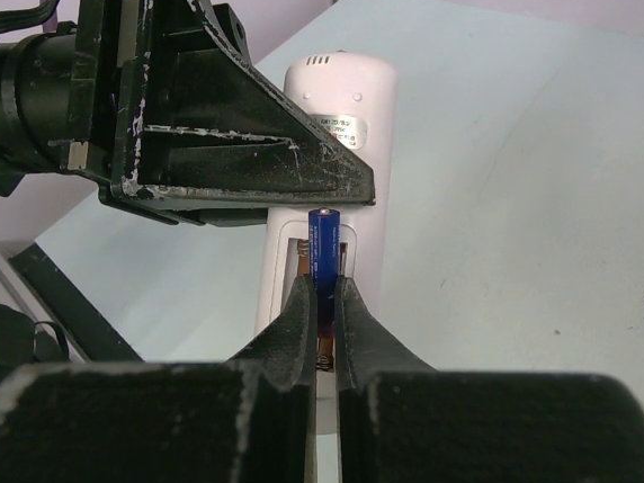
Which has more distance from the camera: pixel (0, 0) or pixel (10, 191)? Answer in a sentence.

Comparing how far pixel (10, 191) and pixel (0, 0) are from the camera, the farther is pixel (0, 0).

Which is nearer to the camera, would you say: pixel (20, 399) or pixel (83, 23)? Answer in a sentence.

Between pixel (20, 399) and pixel (83, 23), the one closer to the camera is pixel (20, 399).

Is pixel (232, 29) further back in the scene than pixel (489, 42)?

no

